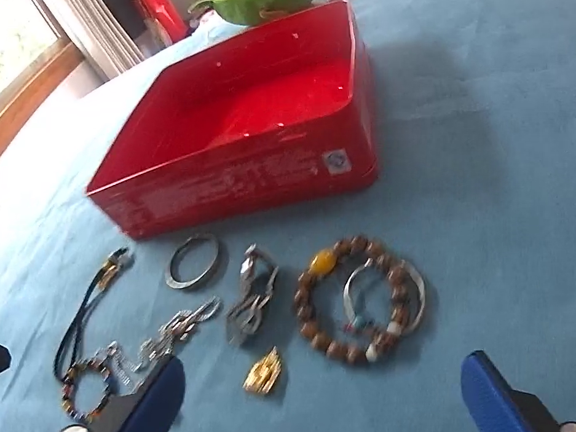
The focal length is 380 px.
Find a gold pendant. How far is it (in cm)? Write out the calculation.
Location: (266, 372)
Edge pixels: (253, 394), (279, 351)
Apparent size = √((279 − 253)² + (394 − 351)²) = 50 px
Physical size ≈ 2.9 cm
Distance = focal length × physical size ÷ apparent size = 380 × 2.9 ÷ 50 = 22.0 cm
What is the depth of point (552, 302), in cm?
17.6
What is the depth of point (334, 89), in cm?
35.7
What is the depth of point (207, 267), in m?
0.274
